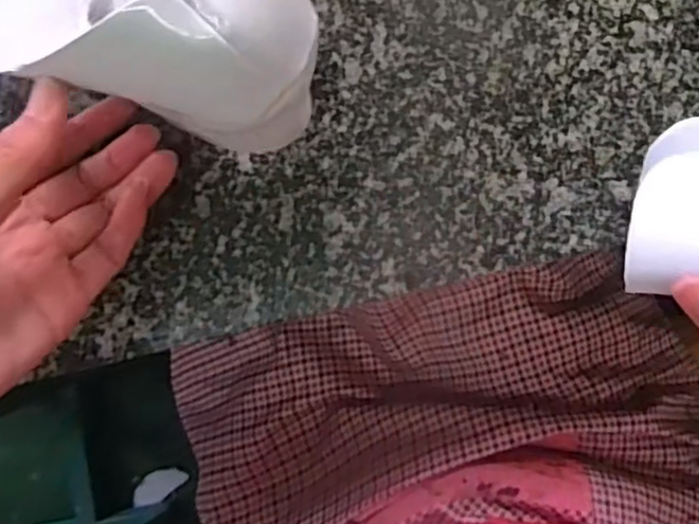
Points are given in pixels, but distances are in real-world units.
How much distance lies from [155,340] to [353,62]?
0.16 meters

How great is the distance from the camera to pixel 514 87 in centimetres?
32.2

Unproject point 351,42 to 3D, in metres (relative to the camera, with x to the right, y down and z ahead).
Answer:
(0.002, -0.102, 0.332)

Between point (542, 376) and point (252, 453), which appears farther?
point (252, 453)

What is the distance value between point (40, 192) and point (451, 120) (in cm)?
17.5

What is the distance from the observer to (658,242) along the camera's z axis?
0.30 metres

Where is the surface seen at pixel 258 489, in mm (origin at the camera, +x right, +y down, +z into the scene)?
(-51, 144, 543)

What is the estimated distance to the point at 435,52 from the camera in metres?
0.33

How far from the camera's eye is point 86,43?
0.26 m

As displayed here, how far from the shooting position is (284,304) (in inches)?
14.20

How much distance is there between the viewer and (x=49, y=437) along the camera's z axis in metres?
1.24

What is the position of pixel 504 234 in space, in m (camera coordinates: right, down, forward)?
(0.075, -0.013, 0.336)

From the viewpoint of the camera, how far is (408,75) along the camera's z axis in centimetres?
33.1

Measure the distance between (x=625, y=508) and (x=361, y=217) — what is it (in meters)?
0.26

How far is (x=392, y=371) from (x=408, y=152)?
0.23 m

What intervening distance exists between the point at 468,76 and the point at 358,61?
0.05 meters

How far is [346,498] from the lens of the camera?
49.7 cm

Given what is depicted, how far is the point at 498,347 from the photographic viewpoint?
1.589ft

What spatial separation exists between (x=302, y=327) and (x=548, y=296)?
0.17m
